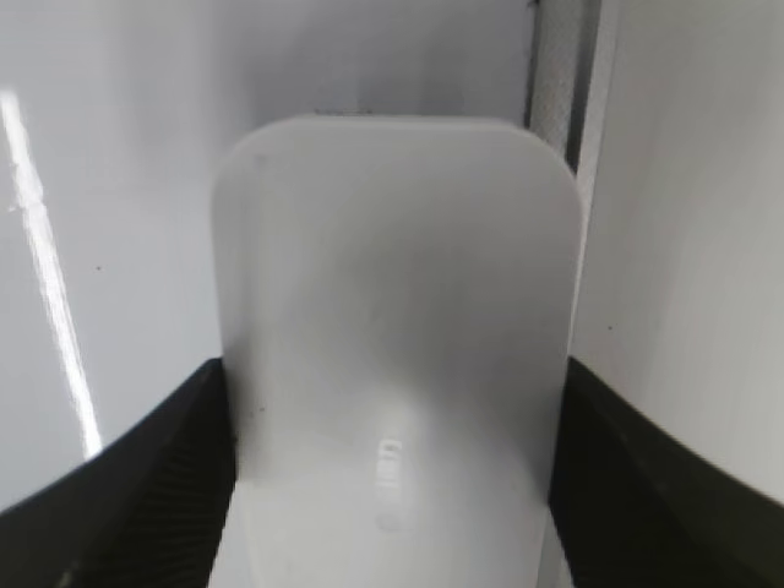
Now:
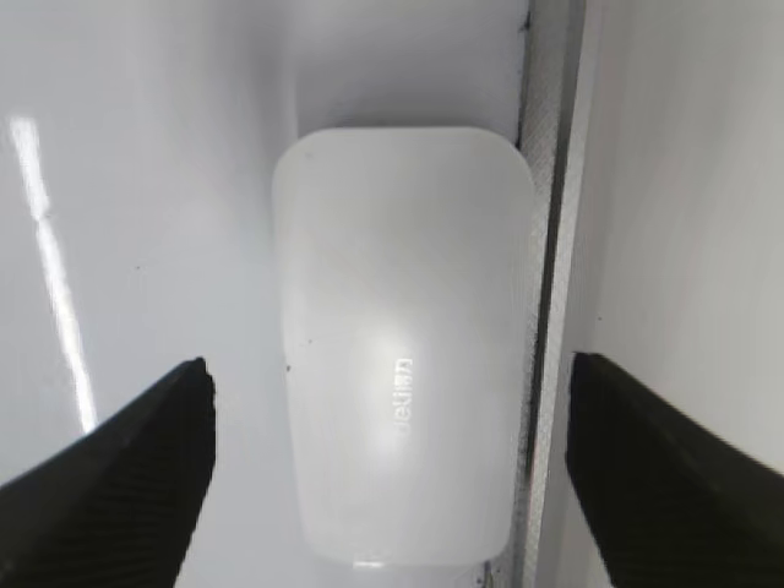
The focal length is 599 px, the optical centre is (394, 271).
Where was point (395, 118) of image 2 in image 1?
[385, 103]
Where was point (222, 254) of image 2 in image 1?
[192, 254]
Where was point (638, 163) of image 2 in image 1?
[659, 157]
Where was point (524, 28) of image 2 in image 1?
[534, 3]
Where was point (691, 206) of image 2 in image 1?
[716, 205]
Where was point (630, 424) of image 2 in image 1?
on the gripper
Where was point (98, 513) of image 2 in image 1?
on the gripper
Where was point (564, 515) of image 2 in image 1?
hidden
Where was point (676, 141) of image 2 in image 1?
[703, 133]
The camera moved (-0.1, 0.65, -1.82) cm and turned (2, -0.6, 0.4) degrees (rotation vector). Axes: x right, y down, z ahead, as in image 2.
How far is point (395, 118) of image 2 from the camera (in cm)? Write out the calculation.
Match in image 1: (385, 103)
Lens distortion: small
Corrected for the turn = (385, 103) rotated by (-2, 0.6, -0.4) degrees = (390, 125)
Shift in y = 125 - 118 = 7 px, too small to triangulate
Depth ≈ 16.4 cm
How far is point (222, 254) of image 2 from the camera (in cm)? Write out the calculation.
Match in image 1: (192, 254)
Lens distortion: small
Corrected for the turn = (192, 254) rotated by (-2, 0.6, -0.4) degrees = (199, 276)
Shift in x = 199 - 222 = -23 px
Pixels from centre = 199 - 394 = -195 px
Depth = (focal length · move right - pixels from centre · move ahead) / shift = (599 · (-0.1) - (-195) · (-1.82)) / (-23) = (-59.9 - 354.9) / (-23) = -414.8 / (-23) = 18.0 cm
